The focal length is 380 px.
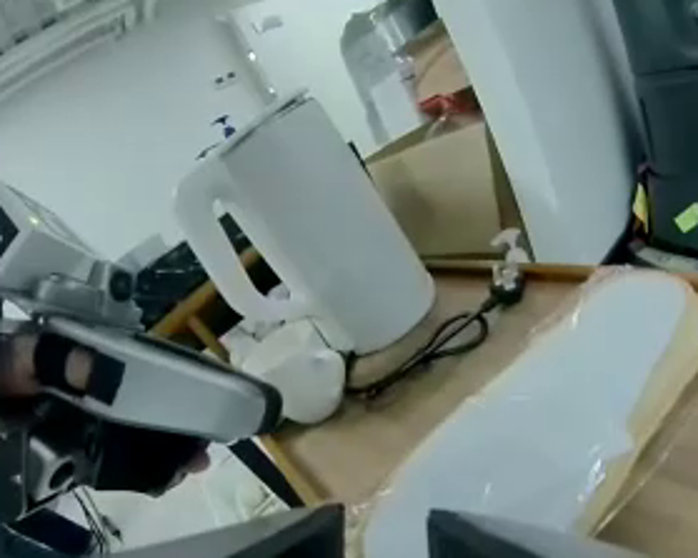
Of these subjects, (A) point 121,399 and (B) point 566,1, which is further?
(B) point 566,1

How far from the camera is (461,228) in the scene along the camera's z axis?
0.789 meters

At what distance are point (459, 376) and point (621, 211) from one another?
0.746m

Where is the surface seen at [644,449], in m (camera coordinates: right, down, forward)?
(0.152, 0.085, 0.148)

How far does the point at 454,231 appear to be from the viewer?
81.0cm

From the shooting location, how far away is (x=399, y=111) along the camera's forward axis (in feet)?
4.404

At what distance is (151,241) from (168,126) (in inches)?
98.22

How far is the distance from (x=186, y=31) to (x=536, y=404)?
11.359 ft

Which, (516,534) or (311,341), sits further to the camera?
(311,341)

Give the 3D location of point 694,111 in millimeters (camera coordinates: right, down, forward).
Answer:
(513, -278, 428)

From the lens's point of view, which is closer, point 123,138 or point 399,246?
point 399,246

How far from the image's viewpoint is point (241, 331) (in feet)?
1.790

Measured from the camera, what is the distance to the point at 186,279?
0.537m

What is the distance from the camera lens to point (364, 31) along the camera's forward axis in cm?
166.1

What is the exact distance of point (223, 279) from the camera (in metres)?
0.335

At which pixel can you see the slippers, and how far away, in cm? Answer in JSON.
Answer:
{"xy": [569, 404], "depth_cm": 17.5}

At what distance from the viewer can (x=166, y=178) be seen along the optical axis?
8.651ft

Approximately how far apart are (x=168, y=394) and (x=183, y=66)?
3.248 meters
